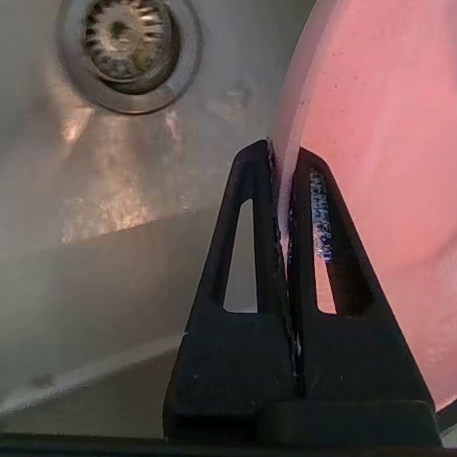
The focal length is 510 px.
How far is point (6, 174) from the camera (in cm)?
39.4
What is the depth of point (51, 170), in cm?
40.9
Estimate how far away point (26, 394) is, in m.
0.420
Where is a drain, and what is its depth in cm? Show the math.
Position in the image: (127, 37)
Opposite edges: (58, 40), (200, 40)
Apparent span = 200 - 58 = 142 px
Real span ≈ 12.0 cm
Distance from the camera = focal length · real span / apparent span = 510 · 12.0 / 142 = 43.1 cm
